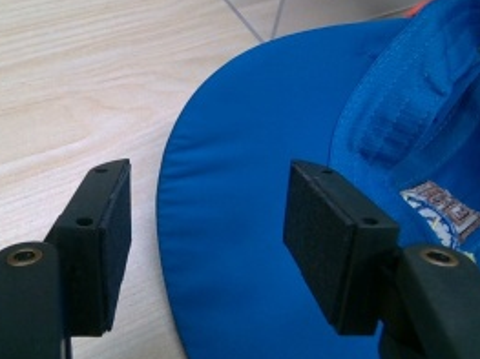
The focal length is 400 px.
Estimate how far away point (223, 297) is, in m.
0.14
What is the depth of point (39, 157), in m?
0.17
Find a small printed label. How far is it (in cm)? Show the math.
Pixel: (453, 221)
Edge pixels: (424, 182), (470, 234)
Size in the image = √((470 - 424)² + (234 - 182)²) = 69 px
Physical size ≈ 2.7 cm
Distance = focal length · physical size / size in the image = 400 · 2.7 / 69 = 15.7 cm
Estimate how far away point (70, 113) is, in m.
0.18
